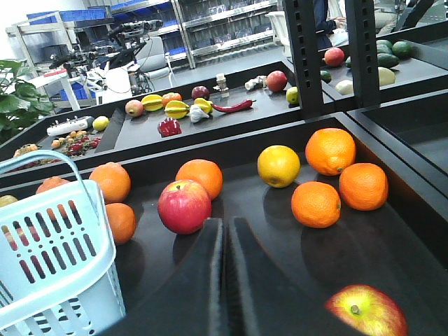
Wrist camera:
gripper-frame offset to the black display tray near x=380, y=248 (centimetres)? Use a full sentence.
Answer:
The fingertips will meet the black display tray near x=380, y=248 after a gripper-frame move of 22.0 centimetres right, 22.1 centimetres down and 30.2 centimetres forward.
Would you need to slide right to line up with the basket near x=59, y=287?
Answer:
No
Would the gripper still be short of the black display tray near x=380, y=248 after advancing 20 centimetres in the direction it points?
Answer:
Yes
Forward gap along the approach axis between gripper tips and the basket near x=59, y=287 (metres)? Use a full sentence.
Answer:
Measured along the approach axis, the fingertips are short of the basket near x=59, y=287 by 0.157 metres.
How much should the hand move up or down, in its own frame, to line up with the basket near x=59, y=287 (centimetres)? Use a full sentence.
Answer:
The gripper's vertical error to the basket near x=59, y=287, expressed in its own frame, is 15.7 centimetres down.
